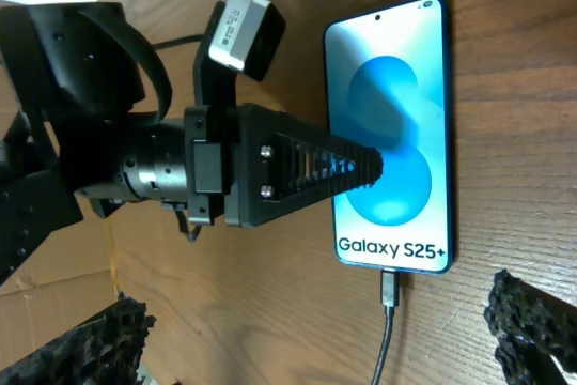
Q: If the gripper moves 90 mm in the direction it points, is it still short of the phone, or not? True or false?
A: True.
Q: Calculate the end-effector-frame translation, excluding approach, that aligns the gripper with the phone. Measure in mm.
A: 50 right, 63 up
